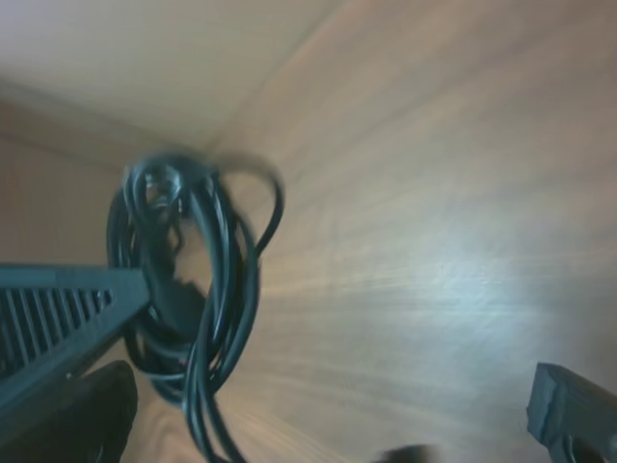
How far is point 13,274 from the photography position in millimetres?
169

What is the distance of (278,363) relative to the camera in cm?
43.8

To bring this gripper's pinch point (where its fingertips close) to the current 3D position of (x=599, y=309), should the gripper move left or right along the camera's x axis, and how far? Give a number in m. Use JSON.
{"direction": "right", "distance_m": 0.130}

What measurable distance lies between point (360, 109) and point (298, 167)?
0.12 m

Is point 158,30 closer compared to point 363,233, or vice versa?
point 363,233

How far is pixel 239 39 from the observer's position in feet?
2.15

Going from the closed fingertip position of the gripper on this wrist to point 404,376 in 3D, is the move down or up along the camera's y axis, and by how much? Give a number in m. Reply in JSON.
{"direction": "down", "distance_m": 0.065}

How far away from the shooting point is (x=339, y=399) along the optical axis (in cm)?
33.6

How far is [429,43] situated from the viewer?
1.155 feet

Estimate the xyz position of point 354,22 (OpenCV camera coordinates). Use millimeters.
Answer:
(55, -249, 492)

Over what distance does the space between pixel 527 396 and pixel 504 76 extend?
201 millimetres

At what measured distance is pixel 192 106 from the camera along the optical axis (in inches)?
33.51

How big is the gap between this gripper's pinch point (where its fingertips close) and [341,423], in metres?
0.26

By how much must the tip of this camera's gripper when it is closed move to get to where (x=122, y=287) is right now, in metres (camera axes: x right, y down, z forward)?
(-0.083, -0.012, 0.082)

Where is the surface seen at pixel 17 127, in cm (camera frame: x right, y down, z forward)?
(-58.1, -20.8, 87.3)

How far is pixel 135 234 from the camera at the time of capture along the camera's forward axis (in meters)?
0.19

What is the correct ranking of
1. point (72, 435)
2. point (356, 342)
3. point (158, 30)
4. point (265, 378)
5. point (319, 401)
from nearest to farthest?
1. point (72, 435)
2. point (356, 342)
3. point (319, 401)
4. point (265, 378)
5. point (158, 30)

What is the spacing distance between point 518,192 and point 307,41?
1.518ft

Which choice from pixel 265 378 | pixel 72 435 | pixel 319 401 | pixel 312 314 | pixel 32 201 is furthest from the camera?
pixel 32 201

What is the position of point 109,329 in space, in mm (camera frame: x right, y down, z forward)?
(-79, 39, 172)

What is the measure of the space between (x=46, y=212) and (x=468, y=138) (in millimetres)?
868

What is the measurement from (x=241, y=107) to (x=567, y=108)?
685 mm

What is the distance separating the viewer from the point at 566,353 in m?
0.19

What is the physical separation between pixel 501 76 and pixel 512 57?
0.01 m

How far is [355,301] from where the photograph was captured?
350 millimetres

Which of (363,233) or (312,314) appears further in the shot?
(312,314)

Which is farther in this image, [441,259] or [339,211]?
[339,211]
